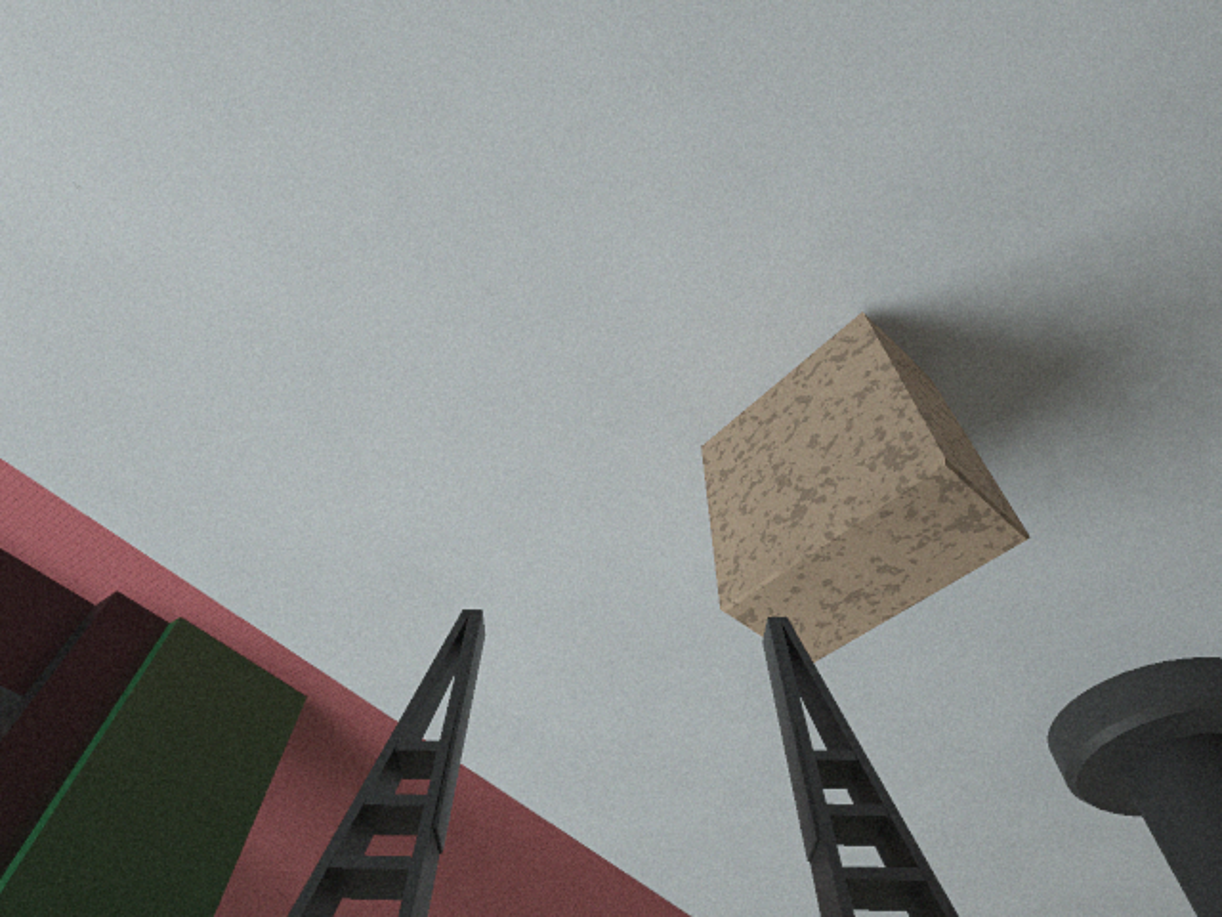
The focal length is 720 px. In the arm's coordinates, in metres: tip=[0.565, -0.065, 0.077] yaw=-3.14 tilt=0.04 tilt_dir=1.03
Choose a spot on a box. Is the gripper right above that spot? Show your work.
Box: at (848, 495)
Where the gripper would land: (629, 374)
Offset right in the picture: about 0.050 m
Offset up in the picture: about 0.007 m, ignoring height (the point only appears below the landing spot because of the viewpoint)
Picture right, in the arm's axes = (cos(yaw), sin(yaw)) = (cos(-3.14), sin(-3.14)) = (-1.000, -0.002)
Picture up, in the arm's axes = (-sin(yaw), cos(yaw)) = (0.002, -1.000)
Move = offset right * picture right + offset up * picture up = 0.050 * (-1.000, -0.002) + 0.007 * (0.002, -1.000) = (-0.050, -0.007) m
New position = tip + move = (0.565, -0.065) + (-0.050, -0.007) = (0.515, -0.072) m
Distance to move = sqrt((-0.050)^2 + (-0.007)^2) = 0.050 m
Lined up (within 0.02 m)? 0.050 >= 0.02, so no
